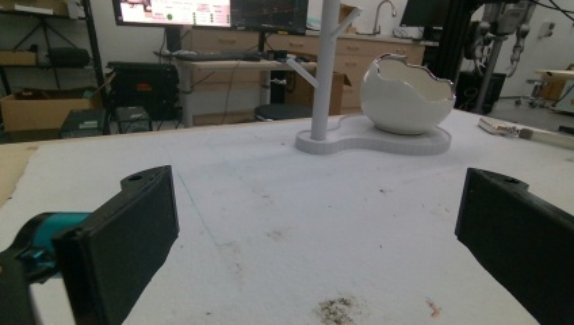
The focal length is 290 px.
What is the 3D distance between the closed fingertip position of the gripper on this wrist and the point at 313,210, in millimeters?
143

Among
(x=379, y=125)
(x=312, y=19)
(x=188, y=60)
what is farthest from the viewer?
(x=312, y=19)

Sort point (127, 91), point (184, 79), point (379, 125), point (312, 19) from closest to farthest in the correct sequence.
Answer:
point (379, 125) < point (184, 79) < point (312, 19) < point (127, 91)

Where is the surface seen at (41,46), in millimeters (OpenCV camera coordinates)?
(-2087, -983, 2474)

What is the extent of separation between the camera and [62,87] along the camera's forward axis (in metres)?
2.449

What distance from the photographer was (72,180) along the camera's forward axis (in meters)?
0.273

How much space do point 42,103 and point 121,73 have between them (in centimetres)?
69.4

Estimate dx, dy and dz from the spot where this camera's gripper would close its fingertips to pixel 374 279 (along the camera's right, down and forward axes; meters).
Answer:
(0.044, 0.065, 0.068)

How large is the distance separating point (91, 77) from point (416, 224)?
299.0 centimetres

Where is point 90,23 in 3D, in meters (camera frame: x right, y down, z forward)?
(-1.640, -1.155, 2.422)

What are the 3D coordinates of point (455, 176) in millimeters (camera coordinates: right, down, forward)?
(194, 16, 338)

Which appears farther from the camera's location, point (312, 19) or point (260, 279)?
point (312, 19)

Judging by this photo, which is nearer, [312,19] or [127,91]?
[312,19]

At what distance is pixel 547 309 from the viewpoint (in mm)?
67

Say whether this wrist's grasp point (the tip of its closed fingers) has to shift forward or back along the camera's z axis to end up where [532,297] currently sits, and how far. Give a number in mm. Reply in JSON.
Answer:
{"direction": "back", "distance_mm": 43}

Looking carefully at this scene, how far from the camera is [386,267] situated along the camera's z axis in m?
0.193

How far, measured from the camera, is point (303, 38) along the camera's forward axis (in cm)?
246.6

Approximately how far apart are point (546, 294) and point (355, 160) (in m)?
0.300

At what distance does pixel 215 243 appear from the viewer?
0.205m

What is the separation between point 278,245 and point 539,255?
0.515 feet

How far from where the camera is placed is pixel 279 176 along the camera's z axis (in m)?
0.308

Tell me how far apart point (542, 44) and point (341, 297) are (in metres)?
5.305

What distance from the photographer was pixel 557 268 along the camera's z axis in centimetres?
6.5

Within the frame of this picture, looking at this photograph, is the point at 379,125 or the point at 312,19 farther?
the point at 312,19

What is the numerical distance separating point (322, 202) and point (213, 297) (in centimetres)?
13.2

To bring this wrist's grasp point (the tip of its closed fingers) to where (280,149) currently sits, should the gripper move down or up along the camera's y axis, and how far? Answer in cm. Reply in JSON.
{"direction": "up", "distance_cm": 2.4}

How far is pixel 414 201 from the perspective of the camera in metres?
0.278
